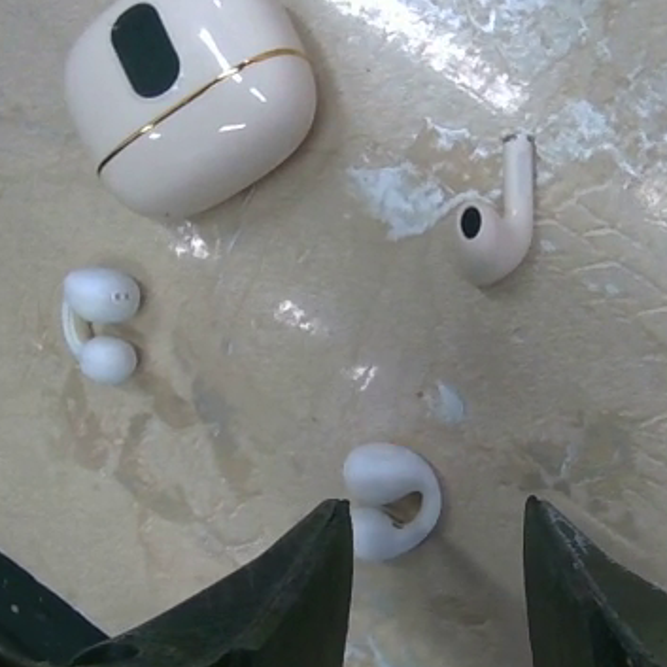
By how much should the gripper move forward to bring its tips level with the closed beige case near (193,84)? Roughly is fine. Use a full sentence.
Only counting the approach direction, the closed beige case near (193,84) is forward of the fingertip plane by 7 cm.
